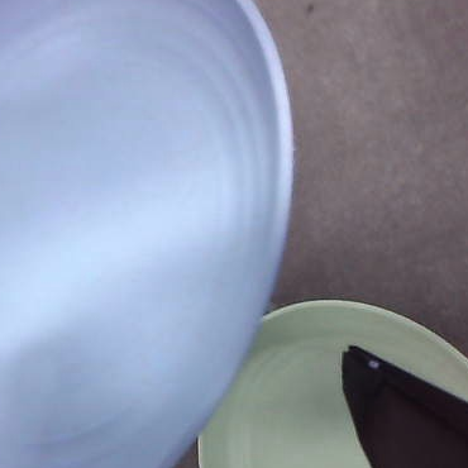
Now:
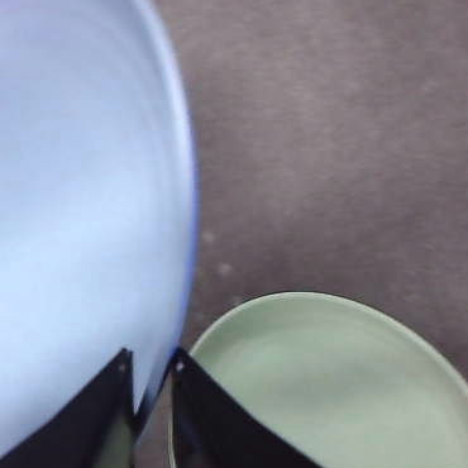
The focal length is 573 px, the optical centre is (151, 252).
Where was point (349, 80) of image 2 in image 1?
[394, 97]
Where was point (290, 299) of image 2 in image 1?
[327, 307]
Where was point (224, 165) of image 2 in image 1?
hidden
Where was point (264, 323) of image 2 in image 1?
[300, 330]
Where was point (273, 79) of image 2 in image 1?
[318, 93]
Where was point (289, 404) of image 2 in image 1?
[321, 411]
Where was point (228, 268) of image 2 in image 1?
hidden
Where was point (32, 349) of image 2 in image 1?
[95, 334]
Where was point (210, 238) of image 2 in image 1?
hidden
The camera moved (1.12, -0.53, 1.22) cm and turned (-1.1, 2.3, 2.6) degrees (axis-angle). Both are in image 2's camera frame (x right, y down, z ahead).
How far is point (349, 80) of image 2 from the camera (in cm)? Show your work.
Same point in image 1: (394, 97)
Lens distortion: small
Corrected for the turn = (394, 97) rotated by (1.1, -2.3, -2.6) degrees = (361, 77)
Parallax in x = 361 − 349 = 12 px
Pixels from centre = 361 − 151 = 210 px
Depth = (focal length × move right − pixels from centre × move ahead) / parallax = (573 × 1.12 − 210 × 1.22) / 12 = (641.76 − 256.2) / 12 = 385.56 / 12 = 32.1 cm
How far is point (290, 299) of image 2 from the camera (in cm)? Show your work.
Same point in image 1: (327, 307)
Lens distortion: small
Corrected for the turn = (327, 307) rotated by (1.1, -2.3, -2.6) degrees = (304, 288)
Parallax in x = 304 − 290 = 14 px
Pixels from centre = 304 − 151 = 153 px
Depth = (focal length × move right − pixels from centre × move ahead) / parallax = (573 × 1.12 − 153 × 1.22) / 14 = (641.76 − 186.66) / 14 = 455.1 / 14 = 32.5 cm
